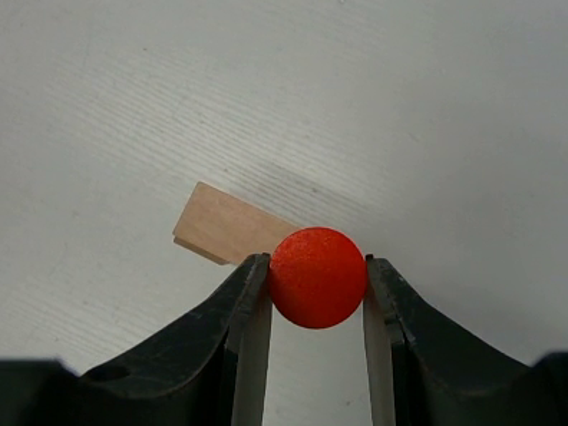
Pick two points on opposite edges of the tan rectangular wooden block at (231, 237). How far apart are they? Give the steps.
Physical size ≈ 2.7 cm
Opposite edges: (219, 262), (247, 204)
Size in pixels = √((247 - 219)² + (262 - 204)²) = 64 px
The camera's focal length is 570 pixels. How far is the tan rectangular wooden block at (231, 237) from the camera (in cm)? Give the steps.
Distance from the camera = focal length × physical size / size in pixels = 570 × 2.7 / 64 = 24.0 cm
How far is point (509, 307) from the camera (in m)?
0.290
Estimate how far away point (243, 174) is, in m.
0.298
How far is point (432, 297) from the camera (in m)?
0.291
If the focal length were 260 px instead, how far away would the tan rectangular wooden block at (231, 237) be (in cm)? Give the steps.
Distance from the camera = focal length × physical size / size in pixels = 260 × 2.7 / 64 = 11.0 cm
